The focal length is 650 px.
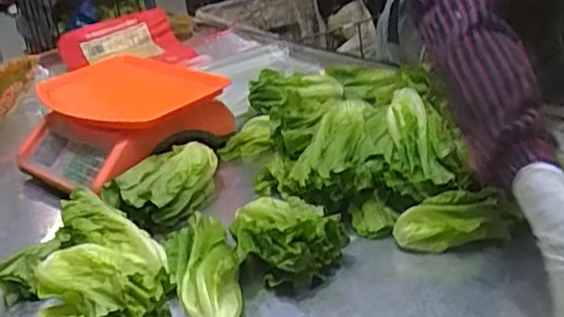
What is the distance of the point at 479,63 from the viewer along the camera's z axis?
672mm

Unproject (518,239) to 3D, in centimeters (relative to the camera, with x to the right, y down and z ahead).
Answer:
(28.7, 9.9, 78.7)

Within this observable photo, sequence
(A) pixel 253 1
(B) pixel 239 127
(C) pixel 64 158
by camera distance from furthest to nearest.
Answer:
(A) pixel 253 1
(B) pixel 239 127
(C) pixel 64 158

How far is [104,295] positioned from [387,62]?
2.576 ft

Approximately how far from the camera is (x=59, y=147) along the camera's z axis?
106.9 centimetres

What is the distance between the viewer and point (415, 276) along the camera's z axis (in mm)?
775

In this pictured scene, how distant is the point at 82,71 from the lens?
3.745 feet

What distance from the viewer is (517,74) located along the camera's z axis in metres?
0.647

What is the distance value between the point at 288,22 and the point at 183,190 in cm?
198.4

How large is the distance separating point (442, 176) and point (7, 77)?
1.010m

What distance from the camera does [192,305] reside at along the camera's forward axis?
715 millimetres

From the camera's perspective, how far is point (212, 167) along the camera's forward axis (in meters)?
0.966

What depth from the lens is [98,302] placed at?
66.4 centimetres

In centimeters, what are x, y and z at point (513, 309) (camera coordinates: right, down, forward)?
(25.2, 16.5, 70.6)

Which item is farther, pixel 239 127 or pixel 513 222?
pixel 239 127

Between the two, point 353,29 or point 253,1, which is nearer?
point 353,29

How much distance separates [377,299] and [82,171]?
0.500 m

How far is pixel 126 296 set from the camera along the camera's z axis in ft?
2.221

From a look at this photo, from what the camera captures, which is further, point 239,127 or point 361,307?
point 239,127

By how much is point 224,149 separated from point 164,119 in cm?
13.9

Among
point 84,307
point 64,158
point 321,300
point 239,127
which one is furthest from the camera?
point 239,127

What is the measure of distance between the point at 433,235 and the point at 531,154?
0.717ft

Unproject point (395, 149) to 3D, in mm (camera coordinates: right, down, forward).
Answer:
(156, -12, 888)
